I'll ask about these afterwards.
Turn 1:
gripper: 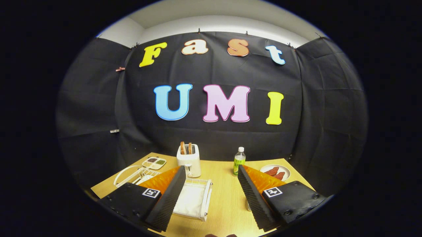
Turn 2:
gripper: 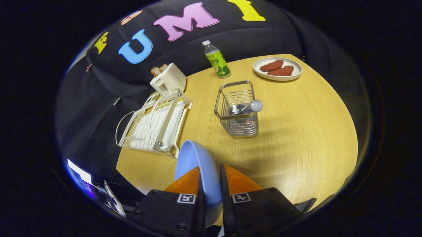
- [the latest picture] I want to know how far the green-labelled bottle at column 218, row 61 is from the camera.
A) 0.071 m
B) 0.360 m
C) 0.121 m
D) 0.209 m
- B) 0.360 m
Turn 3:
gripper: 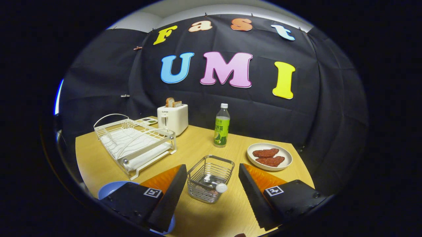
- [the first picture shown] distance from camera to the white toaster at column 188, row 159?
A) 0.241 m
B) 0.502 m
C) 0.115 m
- B) 0.502 m
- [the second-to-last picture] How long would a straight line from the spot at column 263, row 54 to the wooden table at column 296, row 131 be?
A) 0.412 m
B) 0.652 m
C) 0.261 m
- B) 0.652 m
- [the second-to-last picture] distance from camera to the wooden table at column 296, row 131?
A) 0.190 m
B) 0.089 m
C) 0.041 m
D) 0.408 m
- A) 0.190 m
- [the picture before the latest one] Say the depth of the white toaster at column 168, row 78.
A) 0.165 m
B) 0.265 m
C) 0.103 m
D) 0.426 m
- D) 0.426 m
